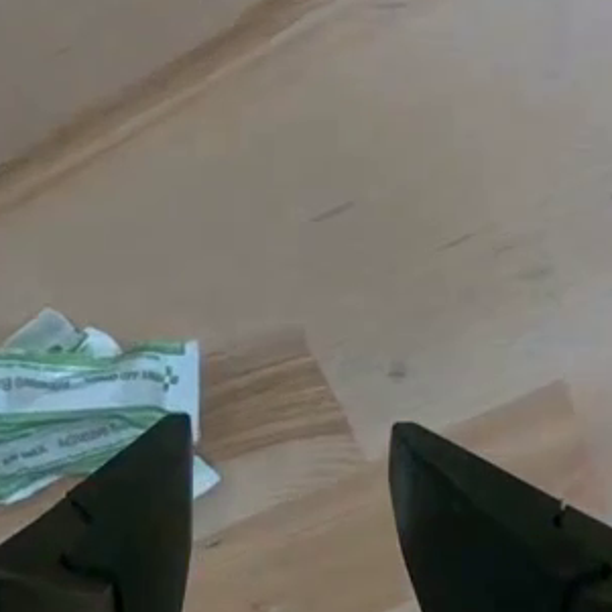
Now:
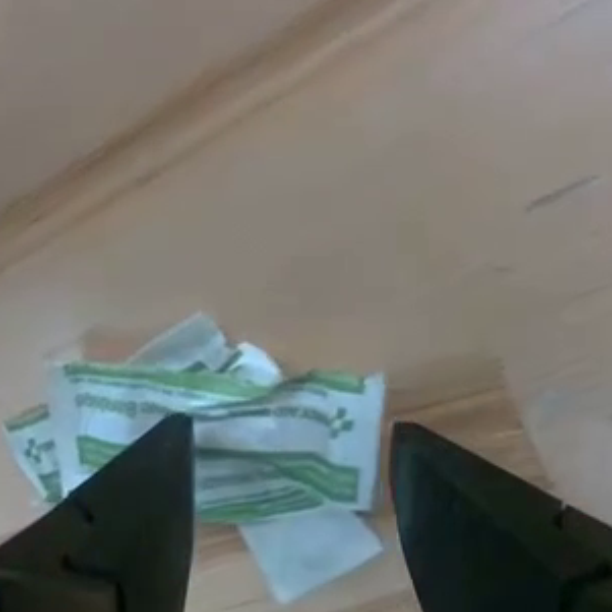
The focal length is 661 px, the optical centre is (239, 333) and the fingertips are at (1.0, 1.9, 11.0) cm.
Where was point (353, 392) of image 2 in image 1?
[176, 354]
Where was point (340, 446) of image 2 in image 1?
[171, 396]
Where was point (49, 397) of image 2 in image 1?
out of view
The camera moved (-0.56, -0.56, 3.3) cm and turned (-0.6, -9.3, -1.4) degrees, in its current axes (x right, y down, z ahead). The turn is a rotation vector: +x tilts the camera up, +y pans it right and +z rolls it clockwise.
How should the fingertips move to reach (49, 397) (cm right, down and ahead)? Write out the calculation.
Same point in image 1: out of view, so can't triangulate
Estimated depth: about 12.7 cm
Right of the camera = (x - centre x) * depth / focal length = (49 - 239) * 12.7 / 661 = -3.7 cm
Down from the camera = (y - centre y) * depth / focal length = (397 - 333) * 12.7 / 661 = 1.2 cm
Offset = (right, down, depth) - fingertips = (-3.7, 1.2, 12.7) - (1.0, 1.9, 11.0) = (-4.7, -0.7, 1.7) cm
Between the fingers? no
